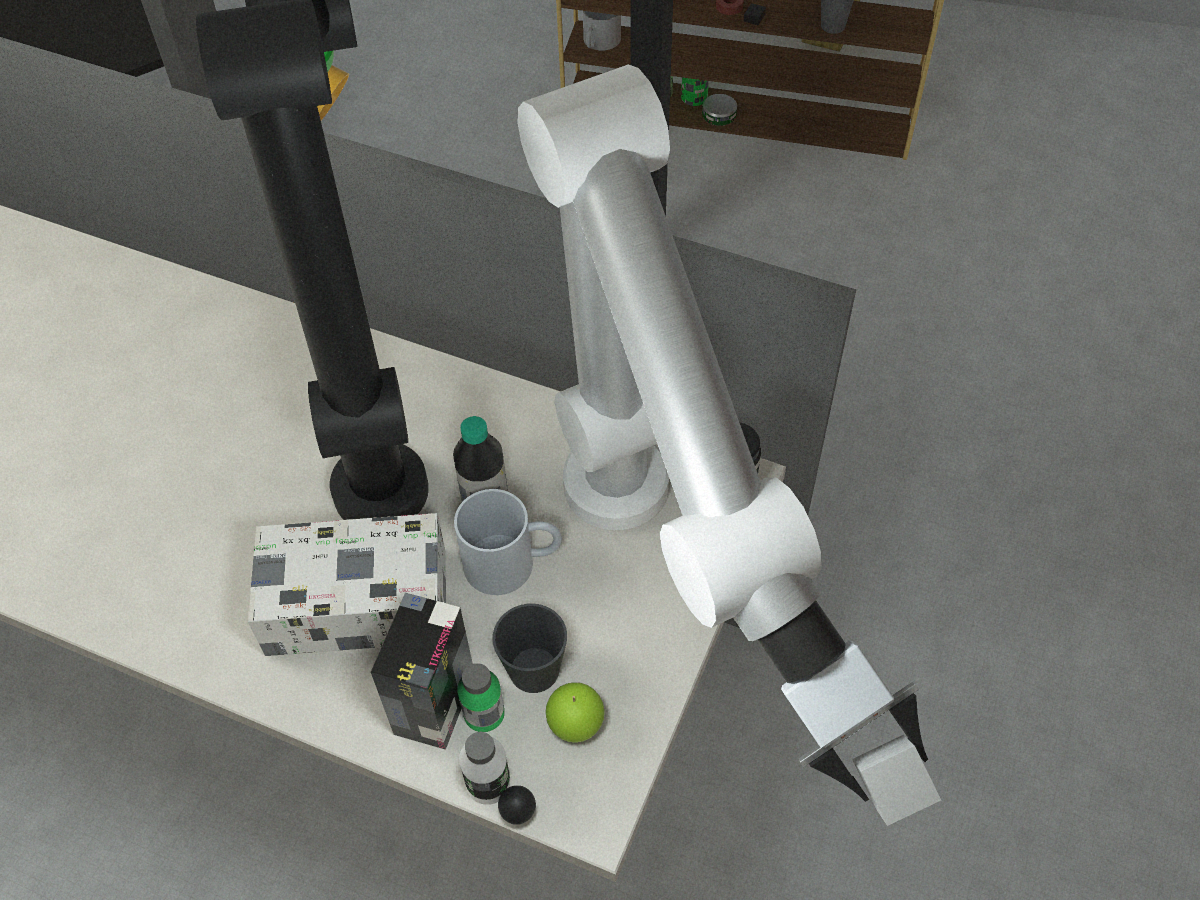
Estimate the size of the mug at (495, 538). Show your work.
Physical size ≈ 11.5 cm
Edges: (460, 504), (530, 572)
Size in the image = √((530 - 460)² + (572 - 504)²) = 98 px
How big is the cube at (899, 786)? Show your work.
Physical size ≈ 6.1 cm
Edges: (879, 746), (913, 812)
Size in the image = √((913 - 879)² + (812 - 746)²) = 74 px
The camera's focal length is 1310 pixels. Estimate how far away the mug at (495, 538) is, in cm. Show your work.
Distance from the camera = focal length × physical size / size in the image = 1310 × 11.5 / 98 = 153.7 cm
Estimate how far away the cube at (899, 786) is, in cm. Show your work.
Distance from the camera = focal length × physical size / size in the image = 1310 × 6.1 / 74 = 108.0 cm
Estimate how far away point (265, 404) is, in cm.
170.9
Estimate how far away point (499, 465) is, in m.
1.512
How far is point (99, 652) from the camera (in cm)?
150.8
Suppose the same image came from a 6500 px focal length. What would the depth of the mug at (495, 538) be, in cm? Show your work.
Distance from the camera = focal length × physical size / size in the image = 6500 × 11.5 / 98 = 762.8 cm
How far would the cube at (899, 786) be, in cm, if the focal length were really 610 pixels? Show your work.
Distance from the camera = focal length × physical size / size in the image = 610 × 6.1 / 74 = 50.3 cm
